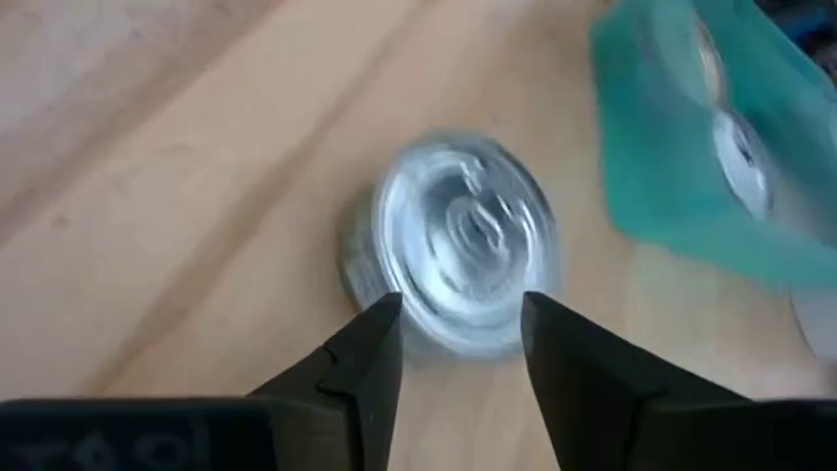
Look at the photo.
- Ignoring left-right and up-down, how far ahead of the fingers along the gripper's axis is the silver can at x=451, y=234?
a: 4cm b: 8cm
- a
